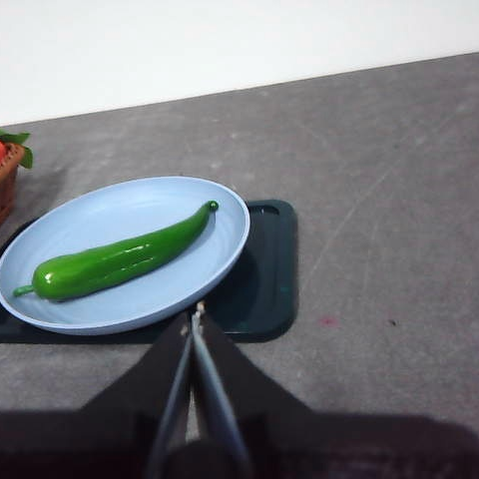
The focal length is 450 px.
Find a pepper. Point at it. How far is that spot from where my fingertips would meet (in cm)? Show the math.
Where the fingertips would meet: pixel (196, 346), depth ≈ 12.3 cm
Pepper: pixel (66, 276), depth ≈ 32.0 cm
Ahead = object depth - fingertip depth = 32.0 - 12.3 = 19.7 cm
Right of the fingertips ≈ -9.1 cm
Down from the fingertips ≈ -0.2 cm
Total distance = sqrt(ahead^2 + right^2 + down^2) = sqrt(19.7^2 + (-9.1)^2 + (-0.2)^2) = 21.7 cm
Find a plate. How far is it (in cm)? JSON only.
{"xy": [119, 212], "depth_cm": 42.4}
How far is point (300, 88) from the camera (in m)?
0.658
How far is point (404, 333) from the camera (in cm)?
26.2
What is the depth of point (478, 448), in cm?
5.3
